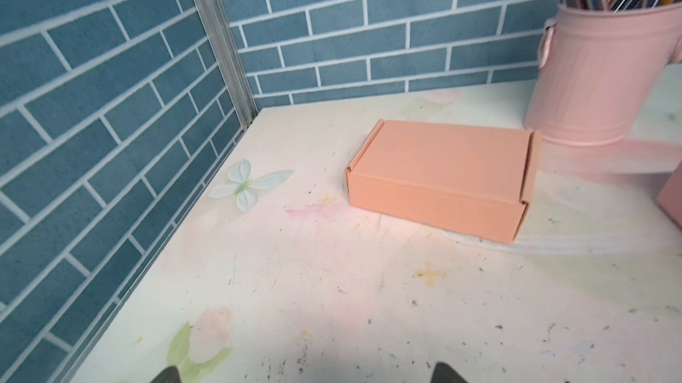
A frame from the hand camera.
sideways move needed to align with the lid seen at column 465, row 159? Reply in plain English. About 15.4 cm right.
What's the spacing between the jaw tips and the box seen at column 443, row 175? Reply in plain English. approx 22.3 cm
How far does the arm still need to advance before the fingertips are even with the lid seen at column 465, row 159? Reply in plain English. 19.4 cm forward.
